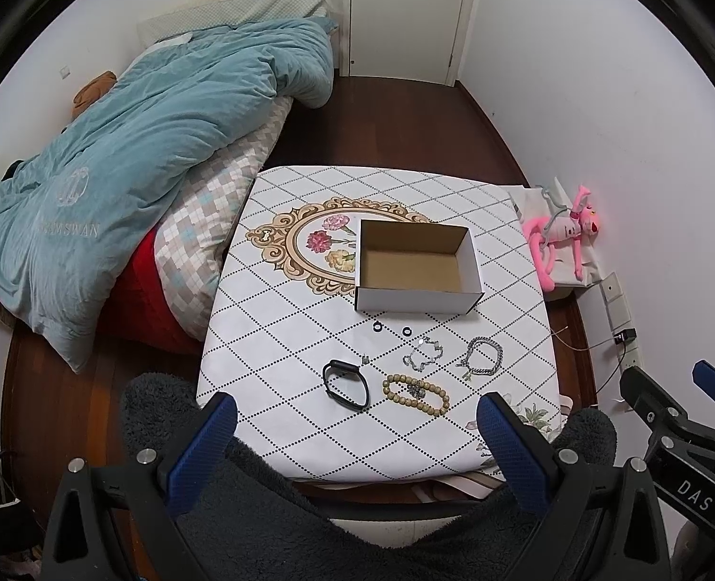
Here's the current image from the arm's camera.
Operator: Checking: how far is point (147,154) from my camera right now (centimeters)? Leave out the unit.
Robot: 38.3
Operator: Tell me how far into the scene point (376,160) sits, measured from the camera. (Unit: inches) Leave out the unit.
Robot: 51.5
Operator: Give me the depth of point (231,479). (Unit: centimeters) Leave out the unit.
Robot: 26.3
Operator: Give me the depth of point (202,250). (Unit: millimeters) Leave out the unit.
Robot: 471
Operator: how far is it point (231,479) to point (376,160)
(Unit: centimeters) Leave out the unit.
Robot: 136.2
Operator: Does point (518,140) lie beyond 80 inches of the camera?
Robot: No.
